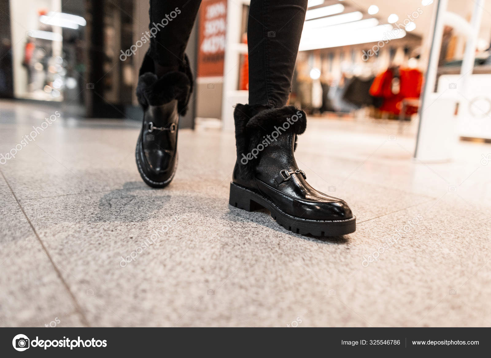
- Euclidean distance the black leather ankle boot @ (160, 121) to the lugged rubber sole @ (288, 219) (cm): 40.1
- Euclidean distance the surface at (289, 126) to the black fur cuff @ (262, 127) (cm): 5.2
- Euclidean distance the surface at (190, 295) to the surface at (49, 291) (cm): 16.8
- the surface at (289, 126) depth value (cm): 70.2
- the lugged rubber sole @ (288, 219) range from camera (cm): 66.0
